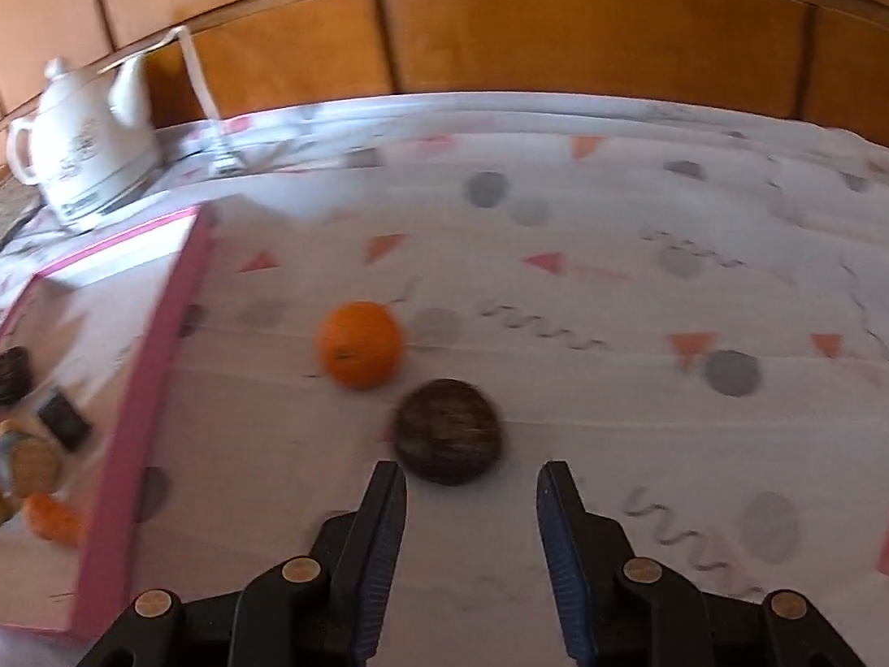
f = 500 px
> If a curtain were drawn across the photo starting from the left edge, would the pink tray seen at (143,416) be hidden before the centre is?
yes
> For the part of the pink tray seen at (143,416) to be deleted by the crop, which half of the frame should be trimmed off, left or right?
left
